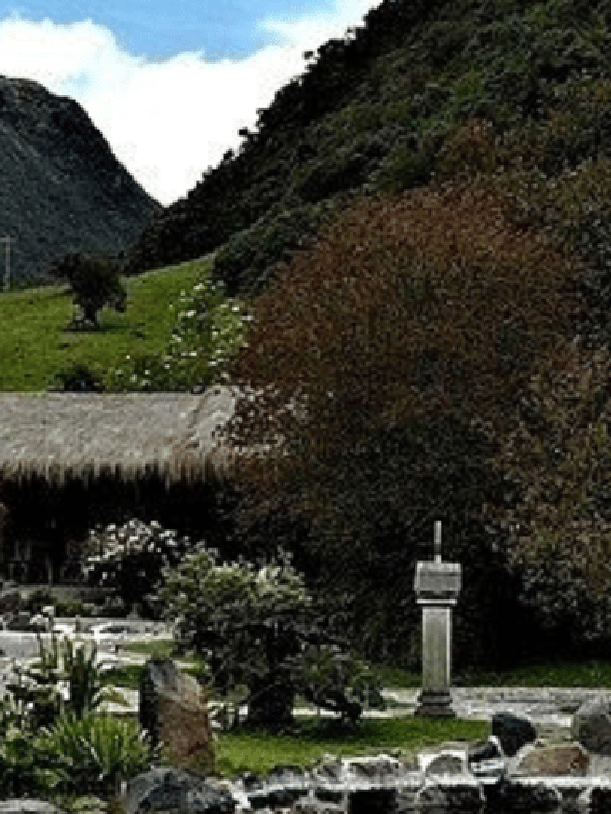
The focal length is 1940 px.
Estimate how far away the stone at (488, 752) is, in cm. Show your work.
Endpoints: (467, 758), (502, 751)
True size ≈ 29.2 cm
Size in pixels = √((502 - 467)² + (758 - 751)²) = 36 px
Distance = focal length × true size / size in pixels = 1940 × 29.2 / 36 = 1573.6 cm
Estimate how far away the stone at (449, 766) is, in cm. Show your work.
Endpoints: (423, 770), (469, 768)
True size ≈ 37.1 cm
Size in pixels = √((469 - 423)² + (770 - 768)²) = 46 px
Distance = focal length × true size / size in pixels = 1940 × 37.1 / 46 = 1564.7 cm
